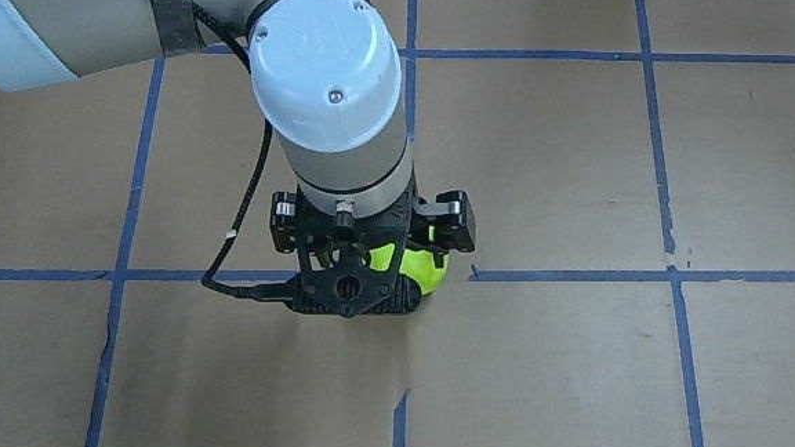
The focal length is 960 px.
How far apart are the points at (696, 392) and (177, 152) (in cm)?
51.8
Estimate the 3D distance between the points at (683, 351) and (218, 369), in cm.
39.6
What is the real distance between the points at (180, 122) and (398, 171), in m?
0.408
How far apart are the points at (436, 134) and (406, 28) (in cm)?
12.8
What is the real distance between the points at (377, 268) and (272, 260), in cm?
26.4
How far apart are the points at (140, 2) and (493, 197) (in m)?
0.434
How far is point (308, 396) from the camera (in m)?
0.795
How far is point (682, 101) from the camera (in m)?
0.956
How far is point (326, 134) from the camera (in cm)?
50.7
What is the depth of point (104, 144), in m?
0.905
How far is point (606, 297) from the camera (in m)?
0.854
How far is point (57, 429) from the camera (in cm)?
77.4
